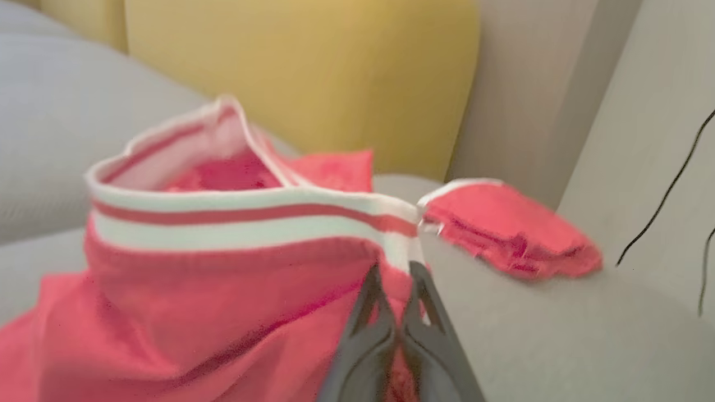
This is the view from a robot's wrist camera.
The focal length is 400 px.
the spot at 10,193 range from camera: 450 millimeters.
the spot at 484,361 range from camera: 258 millimeters.
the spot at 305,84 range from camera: 763 millimeters.
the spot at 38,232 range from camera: 451 millimeters.
